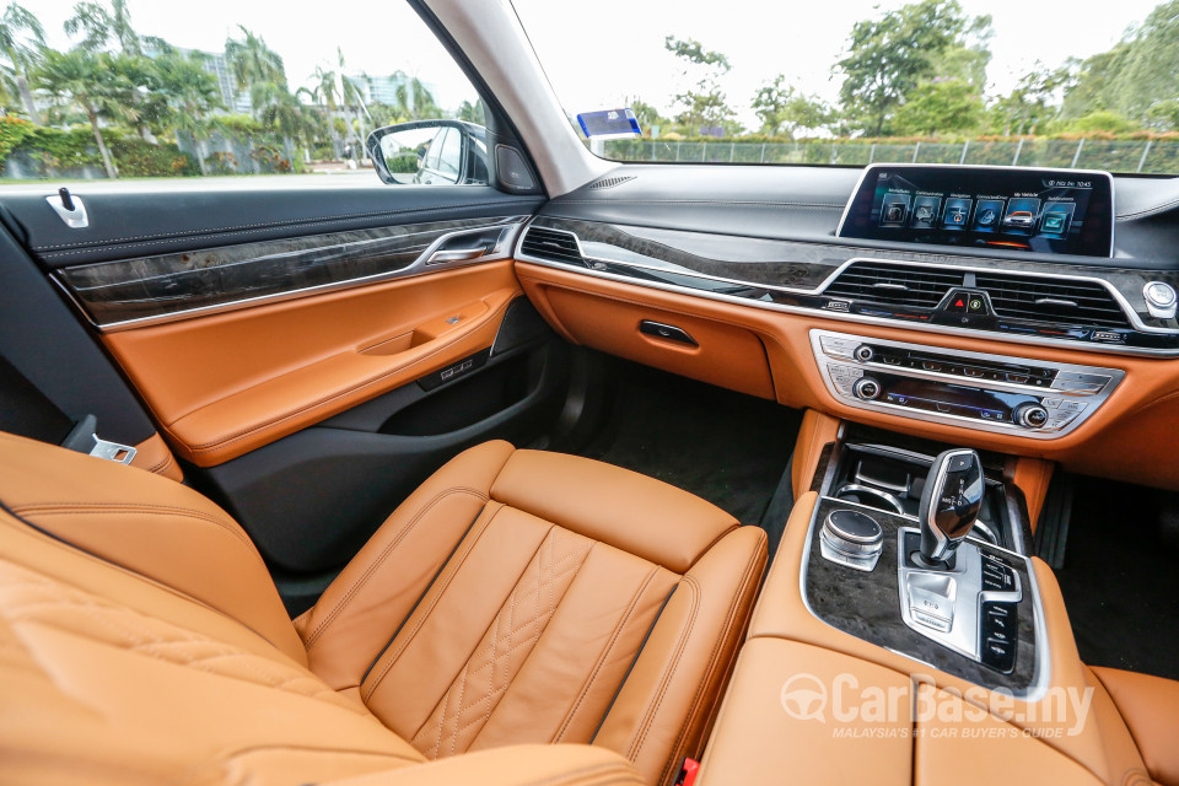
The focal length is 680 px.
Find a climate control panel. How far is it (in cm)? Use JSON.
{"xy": [961, 385], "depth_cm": 73.4}
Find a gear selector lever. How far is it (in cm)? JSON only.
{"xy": [949, 505], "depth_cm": 55.9}
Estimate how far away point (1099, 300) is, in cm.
65.7
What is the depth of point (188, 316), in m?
0.70
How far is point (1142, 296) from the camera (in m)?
0.65
